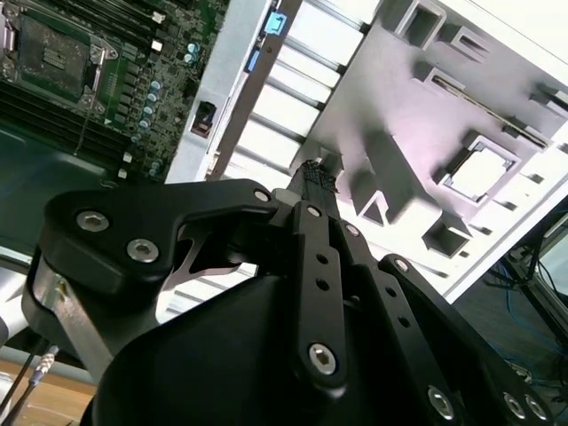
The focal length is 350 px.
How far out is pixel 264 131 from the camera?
369 mm

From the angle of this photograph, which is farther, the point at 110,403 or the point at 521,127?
the point at 521,127

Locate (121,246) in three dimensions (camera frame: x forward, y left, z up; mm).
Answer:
(72, 33, -7)

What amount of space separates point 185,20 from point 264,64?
2.96 inches

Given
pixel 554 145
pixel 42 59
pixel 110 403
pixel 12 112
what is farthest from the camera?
pixel 554 145

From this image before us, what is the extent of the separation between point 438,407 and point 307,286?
34mm

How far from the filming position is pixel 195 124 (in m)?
0.192

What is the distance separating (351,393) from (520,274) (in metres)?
1.340

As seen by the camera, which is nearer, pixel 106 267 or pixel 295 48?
pixel 106 267

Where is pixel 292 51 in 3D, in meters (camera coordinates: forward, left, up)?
(0.326, -0.009, 0.149)

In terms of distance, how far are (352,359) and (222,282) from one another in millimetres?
414

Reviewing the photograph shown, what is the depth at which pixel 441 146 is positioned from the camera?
0.364 m

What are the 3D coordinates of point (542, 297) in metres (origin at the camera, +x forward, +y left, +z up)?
(1.078, -0.806, -0.268)

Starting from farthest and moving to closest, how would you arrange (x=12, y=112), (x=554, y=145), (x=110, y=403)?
(x=554, y=145) → (x=12, y=112) → (x=110, y=403)

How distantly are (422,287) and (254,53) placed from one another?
148 mm

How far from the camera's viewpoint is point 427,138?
0.359 m

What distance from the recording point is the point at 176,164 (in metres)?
0.204

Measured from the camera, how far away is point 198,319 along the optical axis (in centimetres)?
6.8

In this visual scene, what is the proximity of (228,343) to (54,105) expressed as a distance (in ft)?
1.200

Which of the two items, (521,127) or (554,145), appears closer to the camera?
(521,127)

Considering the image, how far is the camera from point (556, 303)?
111.9 cm

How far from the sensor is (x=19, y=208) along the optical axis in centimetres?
28.5

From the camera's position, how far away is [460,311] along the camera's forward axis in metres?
1.668
